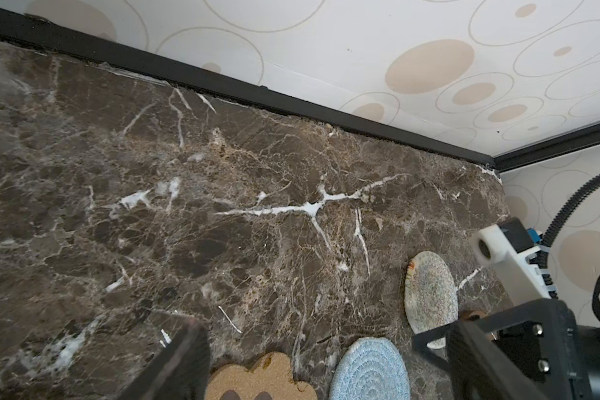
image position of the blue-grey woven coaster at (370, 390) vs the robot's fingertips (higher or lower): lower
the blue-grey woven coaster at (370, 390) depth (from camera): 12 inches
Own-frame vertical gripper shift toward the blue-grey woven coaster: down
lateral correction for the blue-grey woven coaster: right
